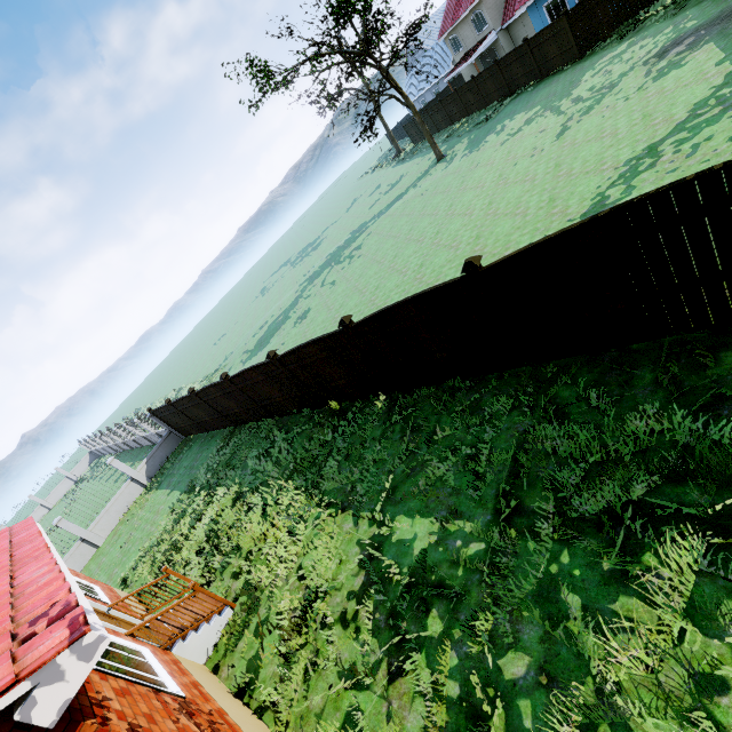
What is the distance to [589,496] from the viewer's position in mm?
4699

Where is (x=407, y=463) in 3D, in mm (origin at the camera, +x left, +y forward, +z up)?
(-859, 7535, -2013)

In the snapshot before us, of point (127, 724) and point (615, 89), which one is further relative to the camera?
point (615, 89)

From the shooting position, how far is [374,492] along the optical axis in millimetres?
7602

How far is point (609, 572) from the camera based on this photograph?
417 cm

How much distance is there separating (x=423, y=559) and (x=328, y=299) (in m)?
16.9

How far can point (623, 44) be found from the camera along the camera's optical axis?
17.2 meters

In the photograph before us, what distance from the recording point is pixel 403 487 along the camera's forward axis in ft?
23.5

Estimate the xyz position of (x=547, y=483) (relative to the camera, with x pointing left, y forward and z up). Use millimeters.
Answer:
(-2618, 5285, -1693)

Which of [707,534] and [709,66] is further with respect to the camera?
[709,66]

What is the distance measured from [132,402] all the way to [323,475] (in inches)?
2540

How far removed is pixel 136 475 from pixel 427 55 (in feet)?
202

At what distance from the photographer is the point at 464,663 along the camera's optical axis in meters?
4.49

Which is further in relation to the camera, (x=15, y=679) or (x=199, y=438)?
(x=199, y=438)

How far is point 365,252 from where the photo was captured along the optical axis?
2292 centimetres

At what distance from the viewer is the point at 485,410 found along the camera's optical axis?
7.13 metres

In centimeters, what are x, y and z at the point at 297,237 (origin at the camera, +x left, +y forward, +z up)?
(1267, 6812, 2395)

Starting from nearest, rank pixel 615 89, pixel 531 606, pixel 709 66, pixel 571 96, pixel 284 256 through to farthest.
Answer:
pixel 531 606 < pixel 709 66 < pixel 615 89 < pixel 571 96 < pixel 284 256

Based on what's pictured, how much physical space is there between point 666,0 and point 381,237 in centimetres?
1680

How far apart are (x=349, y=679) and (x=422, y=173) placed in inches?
1253

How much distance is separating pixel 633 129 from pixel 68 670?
16227 mm

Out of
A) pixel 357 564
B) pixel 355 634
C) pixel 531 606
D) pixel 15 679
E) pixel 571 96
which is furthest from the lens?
pixel 571 96

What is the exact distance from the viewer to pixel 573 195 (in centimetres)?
1061
